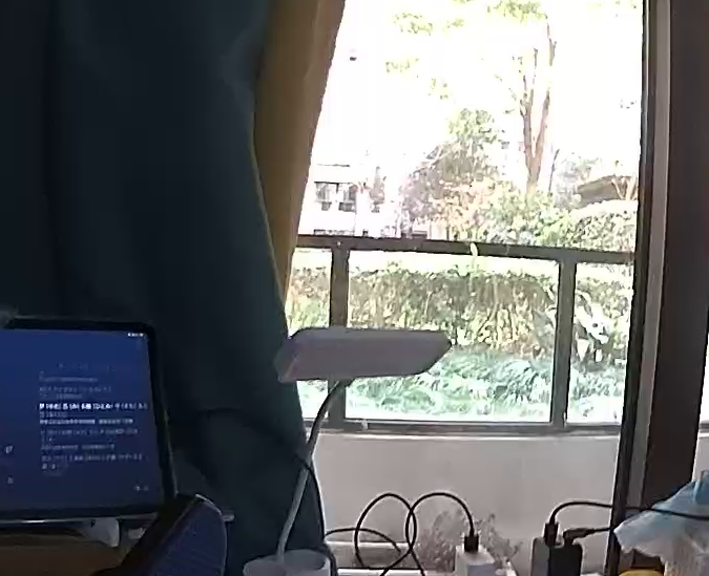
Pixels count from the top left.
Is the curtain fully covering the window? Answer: No, much of the window is uncovered.
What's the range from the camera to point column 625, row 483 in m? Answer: Roughly 0.679 meters.
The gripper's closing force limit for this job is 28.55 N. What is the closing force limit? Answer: 28.55 N
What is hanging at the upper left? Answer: It is a dark blue-green curtain.
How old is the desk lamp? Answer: The photo can't show how old the desk lamp is.
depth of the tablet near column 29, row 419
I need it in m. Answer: Roughly 0.478 meters.
